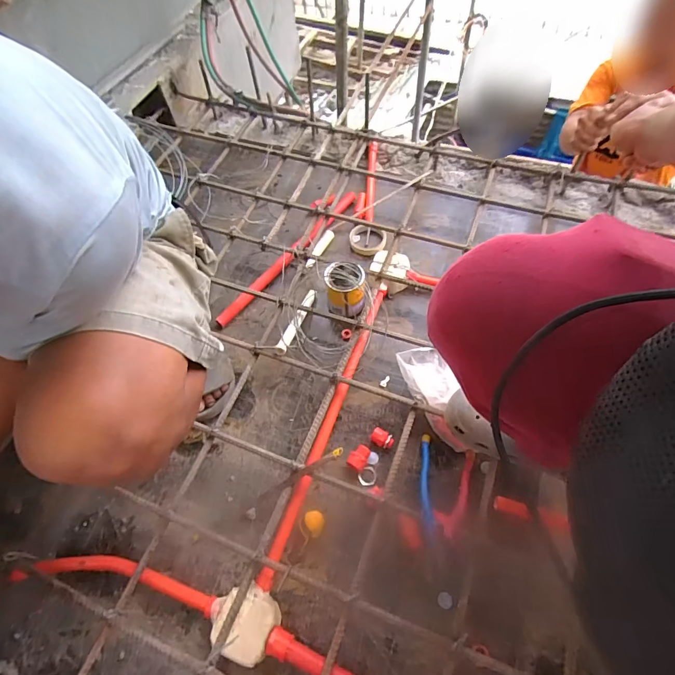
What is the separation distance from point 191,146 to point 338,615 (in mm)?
1239

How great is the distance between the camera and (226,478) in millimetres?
765

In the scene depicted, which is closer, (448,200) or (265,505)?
(265,505)

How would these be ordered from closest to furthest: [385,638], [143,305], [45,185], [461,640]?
[45,185]
[143,305]
[461,640]
[385,638]

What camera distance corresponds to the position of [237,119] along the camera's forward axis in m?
1.328

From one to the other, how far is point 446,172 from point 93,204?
3.409ft

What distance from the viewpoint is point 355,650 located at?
625 mm

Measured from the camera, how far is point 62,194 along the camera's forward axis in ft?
0.929

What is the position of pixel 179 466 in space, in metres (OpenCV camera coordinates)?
(-0.301, 0.244, 0.766)

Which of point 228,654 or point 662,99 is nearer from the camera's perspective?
point 228,654

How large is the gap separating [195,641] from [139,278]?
0.567 metres

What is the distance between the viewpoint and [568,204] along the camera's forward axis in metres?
1.057

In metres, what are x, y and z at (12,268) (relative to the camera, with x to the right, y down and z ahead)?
(-0.230, -0.049, 0.285)

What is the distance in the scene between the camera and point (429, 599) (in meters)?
0.641

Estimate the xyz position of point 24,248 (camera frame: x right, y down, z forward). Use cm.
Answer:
(-21.5, -6.1, 27.7)

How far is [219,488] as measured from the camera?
75.8 centimetres

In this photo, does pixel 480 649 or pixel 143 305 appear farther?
pixel 480 649

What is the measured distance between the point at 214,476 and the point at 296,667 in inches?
13.03

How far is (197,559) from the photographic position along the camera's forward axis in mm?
693

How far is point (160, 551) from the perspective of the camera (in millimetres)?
690

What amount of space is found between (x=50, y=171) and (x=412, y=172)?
1.002m

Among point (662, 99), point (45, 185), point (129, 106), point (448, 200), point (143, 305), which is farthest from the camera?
point (129, 106)

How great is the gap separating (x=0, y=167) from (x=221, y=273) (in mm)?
812
